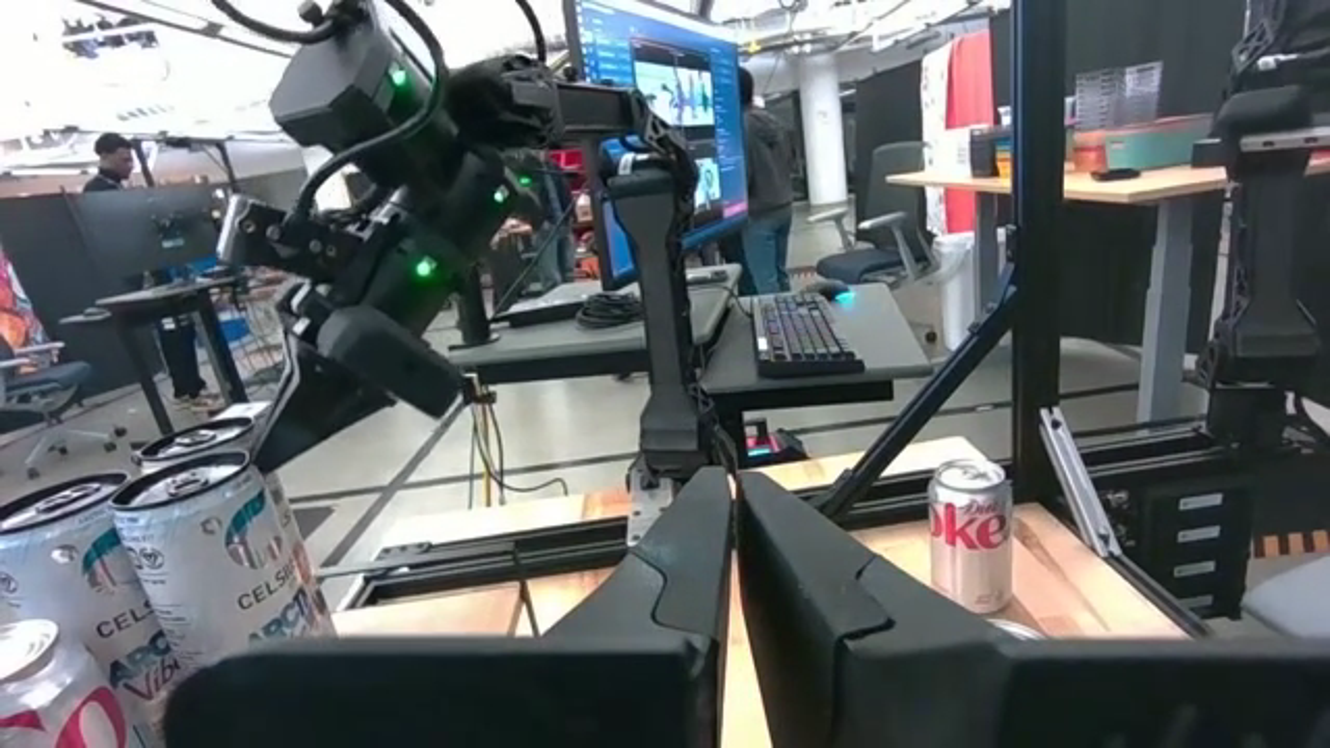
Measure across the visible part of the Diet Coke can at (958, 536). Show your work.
Physical span ≈ 6.0 cm
Endpoints: (932, 536), (1008, 536)
Span in pixels = 1008 - 932 = 76 px
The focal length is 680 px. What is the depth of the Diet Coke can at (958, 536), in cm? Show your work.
Depth = focal length × physical span / span in pixels = 680 × 6.0 / 76 = 53.7 cm
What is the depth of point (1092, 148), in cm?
229.4
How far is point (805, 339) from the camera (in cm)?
109.7
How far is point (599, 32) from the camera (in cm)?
92.2
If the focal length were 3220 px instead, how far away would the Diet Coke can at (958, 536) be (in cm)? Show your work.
Depth = focal length × physical span / span in pixels = 3220 × 6.0 / 76 = 254.2 cm
